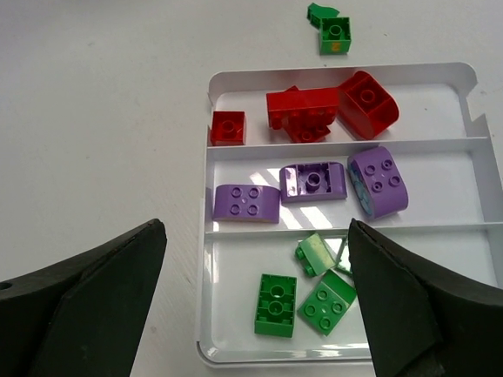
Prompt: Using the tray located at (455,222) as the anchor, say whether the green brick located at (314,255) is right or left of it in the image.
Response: Left

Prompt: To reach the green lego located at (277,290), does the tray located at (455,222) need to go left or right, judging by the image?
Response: Left

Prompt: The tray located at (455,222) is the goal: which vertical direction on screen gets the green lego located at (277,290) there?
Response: Up

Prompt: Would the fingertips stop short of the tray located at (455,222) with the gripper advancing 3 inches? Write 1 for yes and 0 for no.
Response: 1

